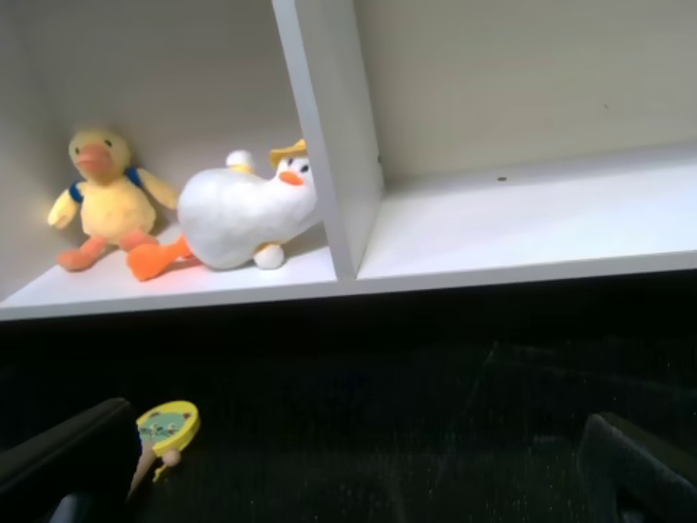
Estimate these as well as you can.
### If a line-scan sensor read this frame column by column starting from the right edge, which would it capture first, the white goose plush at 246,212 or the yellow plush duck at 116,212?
the white goose plush

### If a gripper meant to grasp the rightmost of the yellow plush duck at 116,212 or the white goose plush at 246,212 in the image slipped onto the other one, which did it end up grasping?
the yellow plush duck

